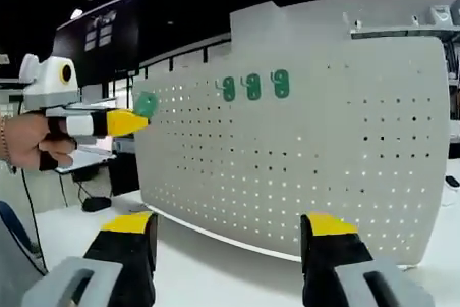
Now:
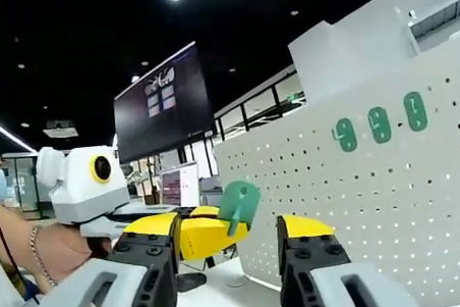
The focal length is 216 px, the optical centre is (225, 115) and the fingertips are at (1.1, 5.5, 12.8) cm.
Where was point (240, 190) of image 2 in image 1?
[147, 98]
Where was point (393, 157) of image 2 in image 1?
[259, 112]
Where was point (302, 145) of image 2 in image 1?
[197, 90]
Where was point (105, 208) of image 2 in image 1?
[62, 102]
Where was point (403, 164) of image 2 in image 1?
[265, 120]
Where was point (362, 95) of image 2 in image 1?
[245, 60]
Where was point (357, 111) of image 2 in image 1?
[239, 73]
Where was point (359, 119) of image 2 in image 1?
[240, 80]
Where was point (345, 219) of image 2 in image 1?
[219, 154]
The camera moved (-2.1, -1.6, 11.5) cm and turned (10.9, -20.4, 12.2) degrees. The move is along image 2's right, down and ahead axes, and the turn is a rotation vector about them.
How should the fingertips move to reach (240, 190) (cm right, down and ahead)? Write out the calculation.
Match in image 1: (147, 98)
Lens distortion: too large to triangulate
Estimated depth ≈ 16.0 cm
Right of the camera ≈ 1.2 cm
Down from the camera ≈ 5.8 cm
From the fingertips = (right, down, depth) − fingertips = (1.2, 5.8, 16.0) − (1.1, 5.5, 12.8) = (0.1, 0.3, 3.2) cm
Would the fingertips close on that exact spot? no
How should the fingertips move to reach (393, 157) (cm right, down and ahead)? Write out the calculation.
Match in image 1: (259, 112)
Lens distortion: too large to triangulate
Estimated depth ≈ 19.9 cm
Right of the camera ≈ 20.4 cm
Down from the camera ≈ 5.1 cm
From the fingertips = (right, down, depth) − fingertips = (20.4, 5.1, 19.9) − (1.1, 5.5, 12.8) = (19.3, -0.4, 7.1) cm
Would the fingertips close on that exact spot? no
